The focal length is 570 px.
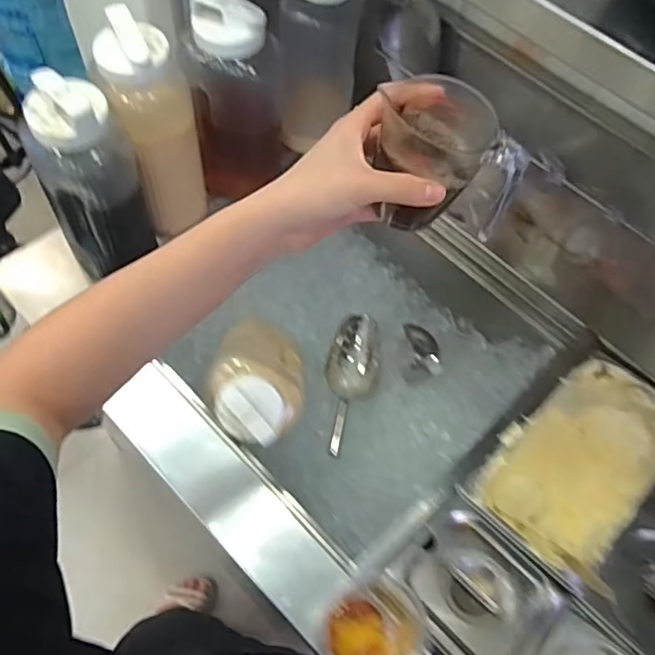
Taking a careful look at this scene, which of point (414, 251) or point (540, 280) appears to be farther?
point (414, 251)

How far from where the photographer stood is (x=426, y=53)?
849 mm

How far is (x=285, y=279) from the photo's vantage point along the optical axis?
1037 millimetres

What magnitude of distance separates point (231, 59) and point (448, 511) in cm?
62.0

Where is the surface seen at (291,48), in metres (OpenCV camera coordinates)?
(-0.052, -0.385, 0.825)

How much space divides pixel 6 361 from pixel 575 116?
769 mm

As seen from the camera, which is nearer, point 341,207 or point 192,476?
point 341,207

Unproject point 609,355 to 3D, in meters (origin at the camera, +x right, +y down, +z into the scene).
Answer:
(0.402, 0.043, 0.844)

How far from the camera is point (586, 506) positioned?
80.9 cm

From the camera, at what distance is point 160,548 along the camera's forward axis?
4.259 feet

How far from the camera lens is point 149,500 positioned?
135.1 centimetres

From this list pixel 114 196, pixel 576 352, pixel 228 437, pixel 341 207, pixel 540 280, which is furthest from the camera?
pixel 540 280

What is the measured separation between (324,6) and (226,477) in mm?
646

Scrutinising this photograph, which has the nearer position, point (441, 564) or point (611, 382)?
point (441, 564)

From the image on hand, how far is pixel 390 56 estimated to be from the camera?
2.946 feet

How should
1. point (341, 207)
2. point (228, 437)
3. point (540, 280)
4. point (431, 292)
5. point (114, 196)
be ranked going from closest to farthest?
point (341, 207) < point (114, 196) < point (228, 437) < point (540, 280) < point (431, 292)

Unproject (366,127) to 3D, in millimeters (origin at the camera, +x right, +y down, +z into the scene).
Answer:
(26, -135, 404)

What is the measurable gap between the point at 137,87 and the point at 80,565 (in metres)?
0.997

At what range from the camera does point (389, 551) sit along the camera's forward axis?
0.671 meters

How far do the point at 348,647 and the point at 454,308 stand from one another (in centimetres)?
61.8

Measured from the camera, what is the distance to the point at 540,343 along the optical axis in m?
0.925

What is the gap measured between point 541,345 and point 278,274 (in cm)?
45.8

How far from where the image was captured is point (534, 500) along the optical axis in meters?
0.846
